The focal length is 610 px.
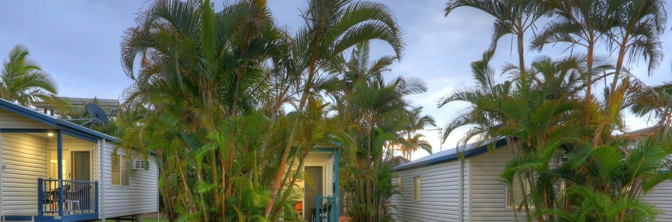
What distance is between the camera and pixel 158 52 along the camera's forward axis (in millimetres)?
10789

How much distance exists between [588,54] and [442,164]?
4987mm

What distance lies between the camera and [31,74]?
2114cm

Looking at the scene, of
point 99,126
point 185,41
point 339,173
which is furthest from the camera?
point 99,126

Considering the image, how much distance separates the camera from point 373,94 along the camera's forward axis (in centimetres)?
1857

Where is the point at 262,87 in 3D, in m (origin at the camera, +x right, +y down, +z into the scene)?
(-1.29, -0.43, 10.93)

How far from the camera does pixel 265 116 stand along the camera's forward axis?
10598 mm

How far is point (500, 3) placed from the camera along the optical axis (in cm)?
1242

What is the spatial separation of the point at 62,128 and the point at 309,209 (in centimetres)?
604

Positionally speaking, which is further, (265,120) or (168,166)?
(168,166)

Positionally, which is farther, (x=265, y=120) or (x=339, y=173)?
(x=339, y=173)

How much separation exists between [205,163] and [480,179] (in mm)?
6631

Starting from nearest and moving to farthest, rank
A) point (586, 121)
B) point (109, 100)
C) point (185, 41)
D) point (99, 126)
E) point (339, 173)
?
point (185, 41), point (586, 121), point (339, 173), point (99, 126), point (109, 100)

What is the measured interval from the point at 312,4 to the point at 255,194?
10.8 feet

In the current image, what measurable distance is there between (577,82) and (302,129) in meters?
6.36

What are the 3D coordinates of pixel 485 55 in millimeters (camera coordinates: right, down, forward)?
(3296, -1230, 13138)

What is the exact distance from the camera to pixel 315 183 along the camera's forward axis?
16796 millimetres

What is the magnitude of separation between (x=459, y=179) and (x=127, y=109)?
24.4ft

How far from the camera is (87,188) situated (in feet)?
53.6

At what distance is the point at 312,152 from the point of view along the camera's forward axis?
15.4 meters

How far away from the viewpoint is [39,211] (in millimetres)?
14298

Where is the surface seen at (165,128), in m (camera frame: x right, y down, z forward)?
(-2.80, 0.28, 10.28)

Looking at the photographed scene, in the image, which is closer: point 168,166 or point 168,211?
point 168,166
